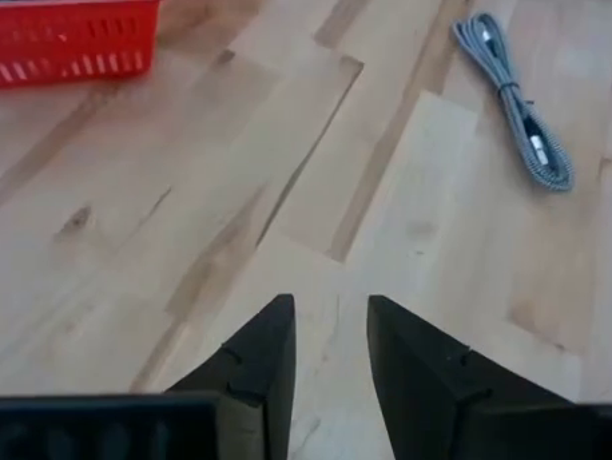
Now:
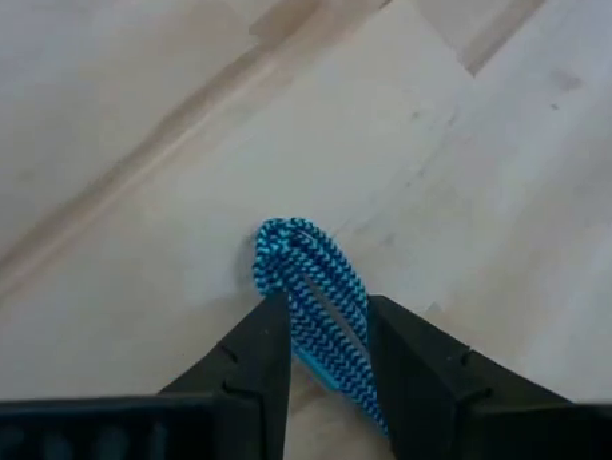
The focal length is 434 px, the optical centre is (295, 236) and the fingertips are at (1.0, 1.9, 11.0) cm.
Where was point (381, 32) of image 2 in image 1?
[263, 266]
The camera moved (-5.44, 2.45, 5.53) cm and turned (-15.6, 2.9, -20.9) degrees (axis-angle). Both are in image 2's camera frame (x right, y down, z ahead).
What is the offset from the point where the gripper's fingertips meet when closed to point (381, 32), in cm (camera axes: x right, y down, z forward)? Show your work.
Match in image 1: (263, 266)
Lens distortion: small
With the camera's turn undone = (263, 266) rotated by (15.6, -2.9, 20.9) degrees = (253, 131)
Disparity in x = 253 - 381 = -128 px
Pixels from centre = 253 - 295 = -42 px
Depth = (focal length * move right - pixels from centre * move ahead) / disparity = (434 * (-5.44) - (-42) * 5.53) / (-128) = (-2360.96 - (-232.26)) / (-128) = -2128.7 / (-128) = 16.6 cm
Right of the camera = (x - centre x) * depth / focal length = (381 - 295) * 16.6 / 434 = 3.3 cm
Down from the camera = (y - centre y) * depth / focal length = (32 - 236) * 16.6 / 434 = -7.8 cm
Offset = (right, down, depth) - fingertips = (3.3, -7.8, 16.6) - (1.0, 1.9, 11.0) = (2.3, -9.7, 5.6) cm
Would the fingertips close on that exact spot? no
